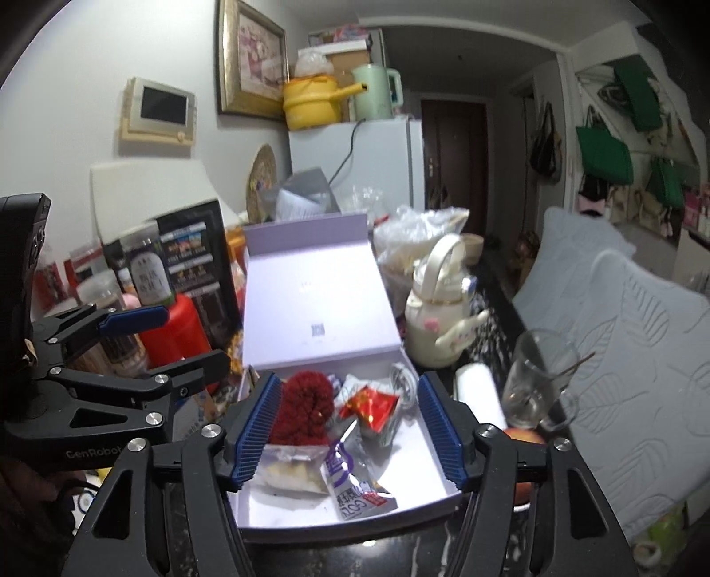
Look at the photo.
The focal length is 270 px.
I need to know if the purple-and-white pouch near (355, 484) is closer than 9.7 centimeters to the camera.
=> no
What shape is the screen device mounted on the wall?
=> Rectangular
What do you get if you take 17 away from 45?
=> 28
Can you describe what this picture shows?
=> A gripper's dark jaws with blue pads reach toward an open pale purple box of small items on a cluttered dark table, with a white fridge, covered chairs and hanging bags in the background.
How distant is the purple-and-white pouch near (355, 484) from the spot at (506, 220)? Use cm. Number only.
=> 353.5
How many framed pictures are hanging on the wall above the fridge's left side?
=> There is one framed picture hanging there.
